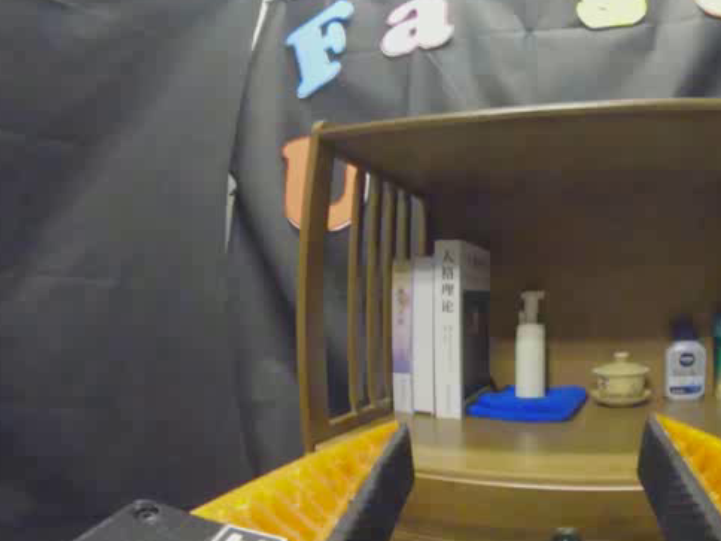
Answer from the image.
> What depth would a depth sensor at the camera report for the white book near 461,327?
Approximately 603 millimeters.
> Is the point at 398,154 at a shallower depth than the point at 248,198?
Yes.
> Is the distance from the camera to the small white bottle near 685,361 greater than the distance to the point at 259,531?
Yes.
